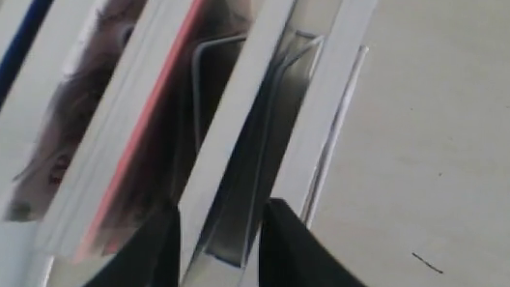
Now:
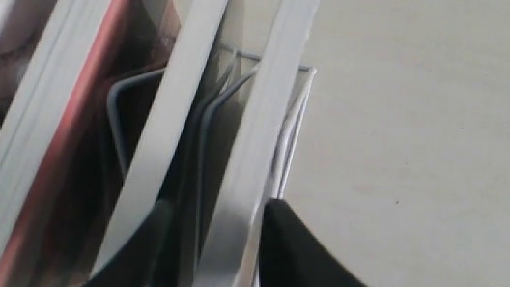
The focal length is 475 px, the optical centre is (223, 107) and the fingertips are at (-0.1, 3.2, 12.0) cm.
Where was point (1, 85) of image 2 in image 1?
[107, 42]
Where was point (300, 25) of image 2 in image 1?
[364, 6]
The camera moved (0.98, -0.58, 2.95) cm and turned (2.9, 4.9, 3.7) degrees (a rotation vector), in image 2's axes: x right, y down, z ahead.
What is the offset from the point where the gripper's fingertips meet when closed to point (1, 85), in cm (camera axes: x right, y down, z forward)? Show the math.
Same point in image 1: (107, 42)
Lens distortion: small
With the camera's turn undone = (107, 42) rotated by (-2.9, -4.9, -3.7) degrees = (60, 74)
Shift in x = 60 - 1 = 59 px
Pixels from centre = 60 - 223 = -163 px
Depth = (focal length * move right - pixels from centre * move ahead) / shift = (475 * 0.98 - (-163) * 2.95) / 59 = (465.5 - (-480.85)) / 59 = 946.35 / 59 = 16.0 cm
Right of the camera = (x - centre x) * depth / focal length = (1 - 223) * 16.0 / 475 = -7.5 cm
Down from the camera = (y - centre y) * depth / focal length = (85 - 107) * 16.0 / 475 = -0.7 cm
From the fingertips = (right, down, depth) - fingertips = (-7.5, -0.7, 16.0) - (-0.1, 3.2, 12.0) = (-7.4, -3.9, 4.0) cm
Between the fingers? no
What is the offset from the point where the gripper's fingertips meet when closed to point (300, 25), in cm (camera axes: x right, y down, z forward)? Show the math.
Same point in image 1: (364, 6)
Lens distortion: small, but the point shifts too little to triangulate reliably
Estimated depth: about 14.3 cm
Right of the camera = (x - centre x) * depth / focal length = (300 - 223) * 14.3 / 475 = 2.3 cm
Down from the camera = (y - centre y) * depth / focal length = (25 - 107) * 14.3 / 475 = -2.5 cm
From the fingertips = (right, down, depth) - fingertips = (2.3, -2.5, 14.3) - (-0.1, 3.2, 12.0) = (2.4, -5.7, 2.3) cm
Between the fingers? no
